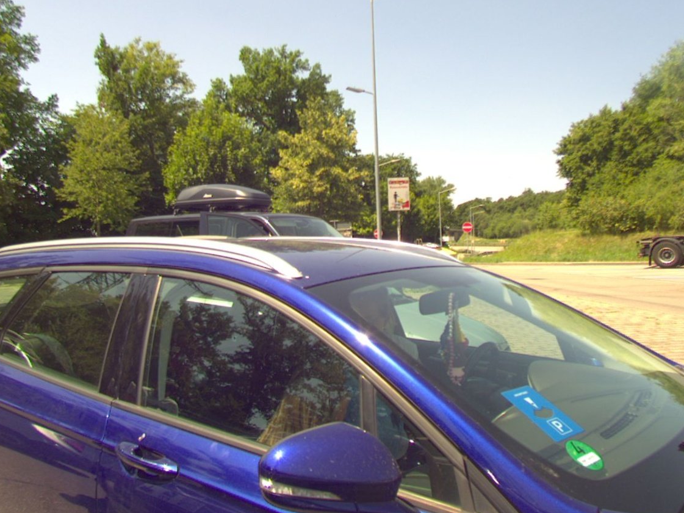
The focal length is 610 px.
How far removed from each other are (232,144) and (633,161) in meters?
29.8

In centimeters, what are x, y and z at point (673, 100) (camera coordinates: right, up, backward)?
(2362, 1095, -4583)

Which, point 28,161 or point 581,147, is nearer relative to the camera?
point 28,161

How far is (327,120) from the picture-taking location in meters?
25.2

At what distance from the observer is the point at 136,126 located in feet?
148

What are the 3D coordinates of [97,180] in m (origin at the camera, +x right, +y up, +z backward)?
(-12.98, 3.88, -31.11)

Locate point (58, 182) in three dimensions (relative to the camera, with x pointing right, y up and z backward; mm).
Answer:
(-17612, 4436, -36186)

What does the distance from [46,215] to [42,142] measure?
17.8 ft

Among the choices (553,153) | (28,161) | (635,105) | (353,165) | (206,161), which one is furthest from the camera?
(635,105)

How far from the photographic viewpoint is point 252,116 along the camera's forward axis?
2814 inches

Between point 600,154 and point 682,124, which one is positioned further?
point 600,154

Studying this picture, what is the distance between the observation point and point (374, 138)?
27.2 meters

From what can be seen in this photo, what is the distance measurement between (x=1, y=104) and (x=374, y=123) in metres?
23.1

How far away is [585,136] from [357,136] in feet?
101

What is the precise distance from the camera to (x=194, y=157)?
34328mm

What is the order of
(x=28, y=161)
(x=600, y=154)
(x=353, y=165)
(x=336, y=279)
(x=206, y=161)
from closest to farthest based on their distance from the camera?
(x=336, y=279) < (x=353, y=165) < (x=206, y=161) < (x=28, y=161) < (x=600, y=154)

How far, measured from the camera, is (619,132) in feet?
162

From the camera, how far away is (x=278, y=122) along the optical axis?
2764 inches

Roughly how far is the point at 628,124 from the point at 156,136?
36582 mm

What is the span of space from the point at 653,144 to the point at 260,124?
41625 millimetres

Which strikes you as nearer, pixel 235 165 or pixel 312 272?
pixel 312 272

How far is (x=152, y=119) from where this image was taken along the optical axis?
48848 mm

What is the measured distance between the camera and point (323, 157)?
80.3 ft
